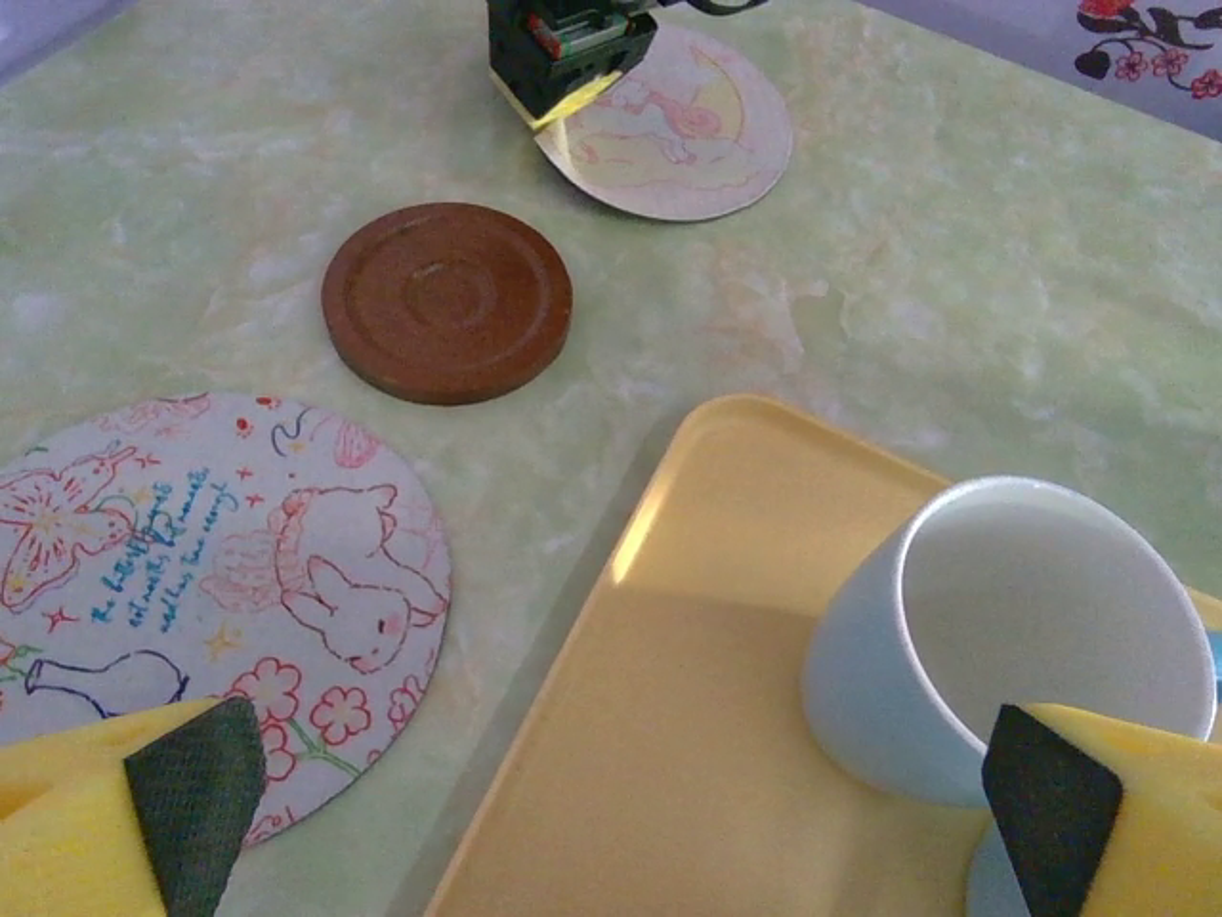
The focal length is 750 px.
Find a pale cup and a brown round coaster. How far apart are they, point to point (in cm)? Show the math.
Pale cup: pixel (1012, 640), depth ≈ 23.8 cm
Brown round coaster: pixel (443, 298), depth ≈ 33.6 cm
Difference in the image plane ≈ 24.1 cm
Depth difference = 33.6 - 23.8 = 9.8 cm
Distance = √(difference in the image plane² + depth difference²) = √(24.1² + 9.8²) = 26.0 cm
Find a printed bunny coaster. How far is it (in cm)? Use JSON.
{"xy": [212, 554], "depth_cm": 27.4}
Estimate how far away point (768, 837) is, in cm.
24.9
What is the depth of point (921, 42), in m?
0.495
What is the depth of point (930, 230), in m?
0.406
